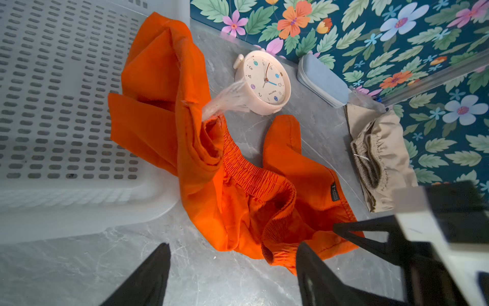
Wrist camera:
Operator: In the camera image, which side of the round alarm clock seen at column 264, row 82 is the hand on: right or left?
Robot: Left
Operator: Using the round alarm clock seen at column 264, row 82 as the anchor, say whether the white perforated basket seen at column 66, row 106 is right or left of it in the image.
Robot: Left
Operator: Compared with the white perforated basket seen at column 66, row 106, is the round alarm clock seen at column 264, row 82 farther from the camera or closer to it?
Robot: Farther
